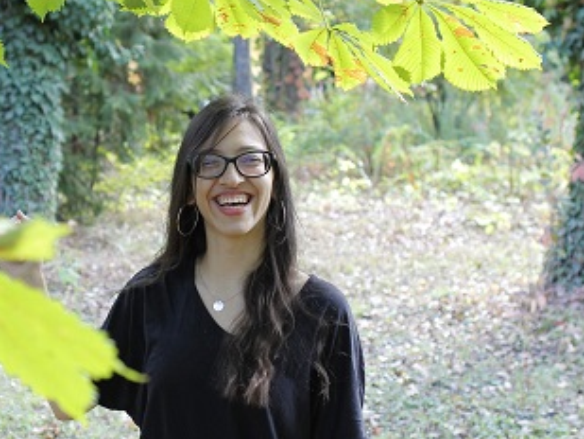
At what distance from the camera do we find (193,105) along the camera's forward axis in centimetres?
1328

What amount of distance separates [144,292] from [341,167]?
13.3 metres

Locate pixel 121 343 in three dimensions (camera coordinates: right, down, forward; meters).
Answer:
(-0.35, 0.25, 2.38)

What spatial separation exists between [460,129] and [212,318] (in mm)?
14281

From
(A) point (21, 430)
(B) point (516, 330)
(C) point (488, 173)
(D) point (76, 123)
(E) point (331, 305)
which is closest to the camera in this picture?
(E) point (331, 305)

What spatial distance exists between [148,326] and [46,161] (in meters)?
7.94

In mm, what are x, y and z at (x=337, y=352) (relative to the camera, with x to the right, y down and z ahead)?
(87, 258, 2277)

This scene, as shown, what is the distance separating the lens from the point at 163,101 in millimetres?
13002

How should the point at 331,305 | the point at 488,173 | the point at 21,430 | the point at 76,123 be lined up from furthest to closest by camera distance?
the point at 488,173 → the point at 76,123 → the point at 21,430 → the point at 331,305

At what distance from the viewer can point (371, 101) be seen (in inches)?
656

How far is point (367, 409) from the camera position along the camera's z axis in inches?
263

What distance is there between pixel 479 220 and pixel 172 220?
1043 centimetres

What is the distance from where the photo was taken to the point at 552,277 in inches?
331

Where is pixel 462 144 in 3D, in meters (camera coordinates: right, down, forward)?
(2.26, -0.99, 15.83)

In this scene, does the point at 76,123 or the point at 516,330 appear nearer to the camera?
the point at 516,330

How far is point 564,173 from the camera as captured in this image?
10.9 metres

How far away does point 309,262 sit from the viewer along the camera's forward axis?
437 inches

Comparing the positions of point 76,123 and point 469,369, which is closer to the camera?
point 469,369

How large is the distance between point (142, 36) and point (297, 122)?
23.3ft

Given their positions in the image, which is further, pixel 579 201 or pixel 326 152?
pixel 326 152

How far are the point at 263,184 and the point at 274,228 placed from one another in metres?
0.12

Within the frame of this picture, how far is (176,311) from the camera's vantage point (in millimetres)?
2342

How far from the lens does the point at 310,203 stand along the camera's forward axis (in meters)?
14.6
